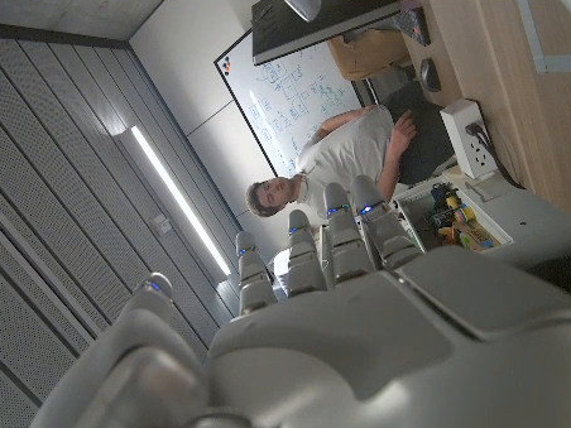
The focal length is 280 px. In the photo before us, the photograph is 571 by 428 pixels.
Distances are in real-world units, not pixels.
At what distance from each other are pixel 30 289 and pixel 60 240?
243 mm

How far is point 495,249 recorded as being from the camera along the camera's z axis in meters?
1.429

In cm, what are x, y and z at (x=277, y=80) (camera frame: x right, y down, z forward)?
(-7.5, -86.8, 202.2)

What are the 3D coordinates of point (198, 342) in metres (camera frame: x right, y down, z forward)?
(-0.548, 0.744, 1.668)

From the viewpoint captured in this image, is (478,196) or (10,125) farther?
(478,196)

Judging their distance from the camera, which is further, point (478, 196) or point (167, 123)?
point (167, 123)

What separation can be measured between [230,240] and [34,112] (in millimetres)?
1583

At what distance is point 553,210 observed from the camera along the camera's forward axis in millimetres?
1490

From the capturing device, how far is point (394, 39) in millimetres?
1737

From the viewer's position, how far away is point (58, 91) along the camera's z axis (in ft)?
4.733

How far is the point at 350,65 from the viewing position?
5.778 ft

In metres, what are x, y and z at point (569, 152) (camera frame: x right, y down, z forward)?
(0.351, -0.071, 0.417)

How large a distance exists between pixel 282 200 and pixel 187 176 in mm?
1061

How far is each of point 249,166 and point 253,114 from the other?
48.2cm

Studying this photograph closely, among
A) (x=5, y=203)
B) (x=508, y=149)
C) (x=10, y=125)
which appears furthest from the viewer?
(x=10, y=125)

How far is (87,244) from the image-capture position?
4.147 ft

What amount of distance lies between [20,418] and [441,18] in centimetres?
155.5

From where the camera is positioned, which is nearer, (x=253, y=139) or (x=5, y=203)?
(x=5, y=203)

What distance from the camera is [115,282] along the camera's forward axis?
1319mm

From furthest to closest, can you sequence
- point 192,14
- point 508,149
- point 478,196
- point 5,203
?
point 192,14
point 478,196
point 5,203
point 508,149

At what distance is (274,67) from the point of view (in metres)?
1.994

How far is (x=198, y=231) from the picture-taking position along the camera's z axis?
1923 millimetres

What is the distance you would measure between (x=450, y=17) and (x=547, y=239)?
1.189 m
